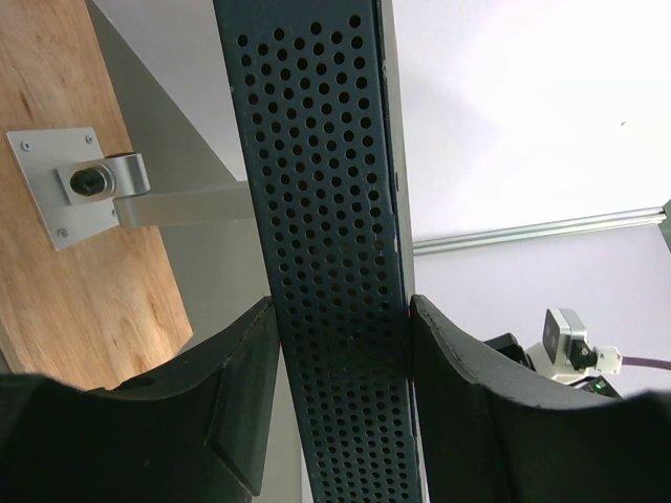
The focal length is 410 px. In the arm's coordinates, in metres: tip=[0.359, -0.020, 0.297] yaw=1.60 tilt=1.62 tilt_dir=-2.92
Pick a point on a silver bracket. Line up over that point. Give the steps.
Silver bracket: at (57, 189)
Spot straight below the gripper: left of the image
Error right in the image: about 0.001 m
Error up in the image: about 0.203 m
Image right, in the arm's axes = (cos(yaw), sin(yaw)) = (cos(1.60), sin(1.60)) = (-0.029, 1.000)
Image up, in the arm's axes = (-sin(yaw), cos(yaw)) = (-1.000, -0.029)
Move = error right * image right + error up * image up = 0.001 * (-0.029, 1.000) + 0.203 * (-1.000, -0.029) = (-0.203, -0.005) m
Goal = tip + move = (0.359, -0.020) + (-0.203, -0.005) = (0.156, -0.025) m
Length of the move = sqrt((-0.203)^2 + (-0.005)^2) = 0.203 m
Already lined up (within 0.02 m)? 0.203 >= 0.02, so no
